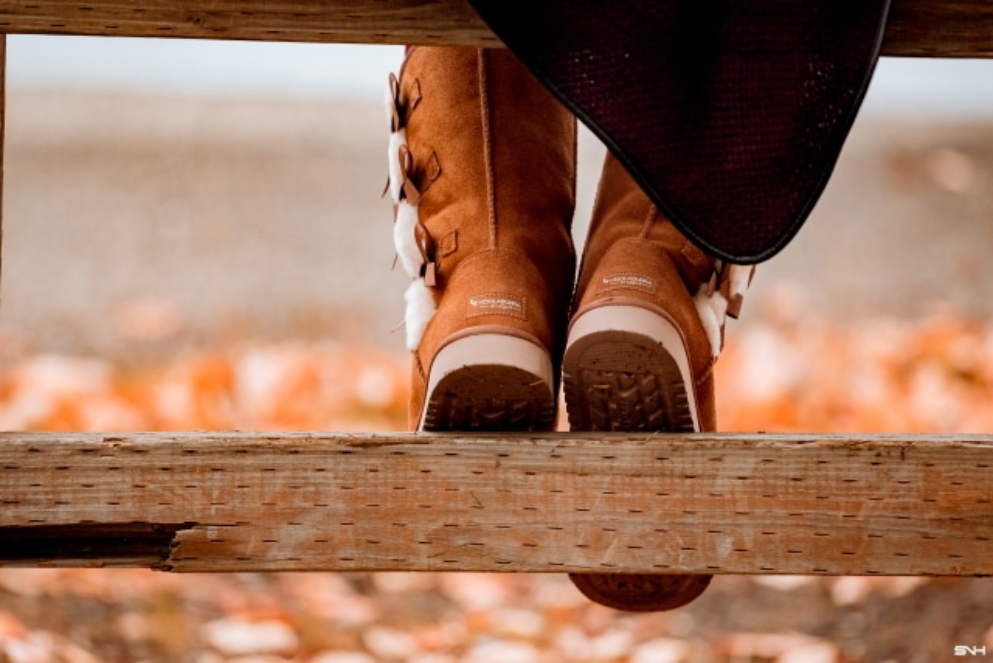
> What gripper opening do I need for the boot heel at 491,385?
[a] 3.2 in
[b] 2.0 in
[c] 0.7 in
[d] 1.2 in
a
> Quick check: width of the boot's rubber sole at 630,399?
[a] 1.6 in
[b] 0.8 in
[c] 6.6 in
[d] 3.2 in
d
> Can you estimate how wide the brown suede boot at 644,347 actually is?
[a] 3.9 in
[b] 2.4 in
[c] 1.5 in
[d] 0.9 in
a
